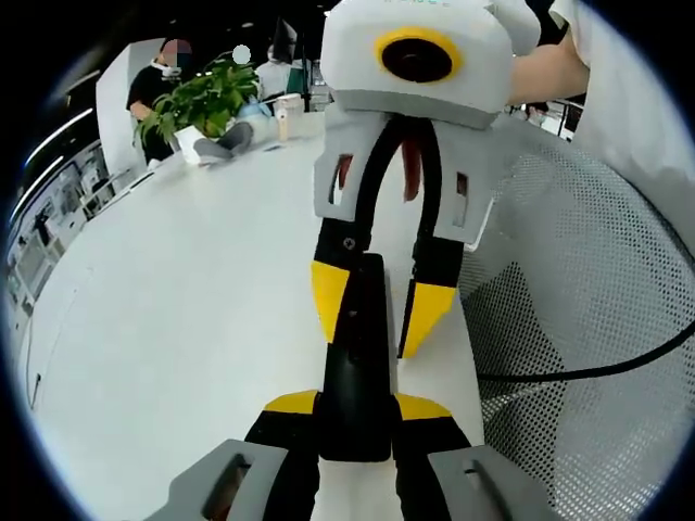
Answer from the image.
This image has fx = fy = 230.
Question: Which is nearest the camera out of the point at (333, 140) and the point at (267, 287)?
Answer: the point at (333, 140)

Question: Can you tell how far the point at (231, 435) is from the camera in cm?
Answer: 10.0 centimeters

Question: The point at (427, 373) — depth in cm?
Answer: 13.6 centimeters

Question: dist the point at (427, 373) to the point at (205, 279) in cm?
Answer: 20.9 centimeters

